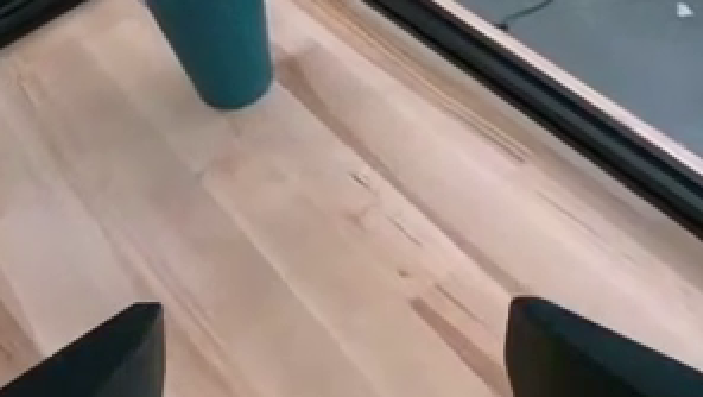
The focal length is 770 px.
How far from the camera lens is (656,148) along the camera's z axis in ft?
1.460

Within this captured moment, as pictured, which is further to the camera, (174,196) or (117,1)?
(117,1)

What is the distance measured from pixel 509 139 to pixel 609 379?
40.8 centimetres

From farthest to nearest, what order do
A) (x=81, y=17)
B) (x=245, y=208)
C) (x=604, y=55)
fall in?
(x=604, y=55) > (x=81, y=17) > (x=245, y=208)

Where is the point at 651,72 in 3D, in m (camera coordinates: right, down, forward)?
(0.624, -0.265, 1.679)

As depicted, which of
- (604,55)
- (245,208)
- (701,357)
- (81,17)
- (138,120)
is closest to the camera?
(701,357)

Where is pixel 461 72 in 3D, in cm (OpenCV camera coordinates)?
(7.2, -8.4, 52.3)

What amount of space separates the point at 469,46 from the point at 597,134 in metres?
0.109

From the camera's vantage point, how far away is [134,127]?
533mm

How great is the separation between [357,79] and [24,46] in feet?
0.933

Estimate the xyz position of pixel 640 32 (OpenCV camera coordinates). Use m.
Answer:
(0.628, -0.367, 1.758)

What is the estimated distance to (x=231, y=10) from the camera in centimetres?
45.8

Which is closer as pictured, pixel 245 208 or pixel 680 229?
pixel 680 229

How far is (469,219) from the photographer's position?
1.474 feet

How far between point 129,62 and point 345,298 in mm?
274

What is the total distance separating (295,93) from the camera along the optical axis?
531 millimetres

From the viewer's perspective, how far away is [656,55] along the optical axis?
170.6 centimetres

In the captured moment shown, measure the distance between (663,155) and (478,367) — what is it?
0.160 m

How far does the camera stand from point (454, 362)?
15.63 inches

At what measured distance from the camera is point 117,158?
1.689 ft

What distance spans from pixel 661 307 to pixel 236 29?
28.5 centimetres

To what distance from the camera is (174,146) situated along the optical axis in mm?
516

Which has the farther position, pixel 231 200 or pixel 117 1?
pixel 117 1
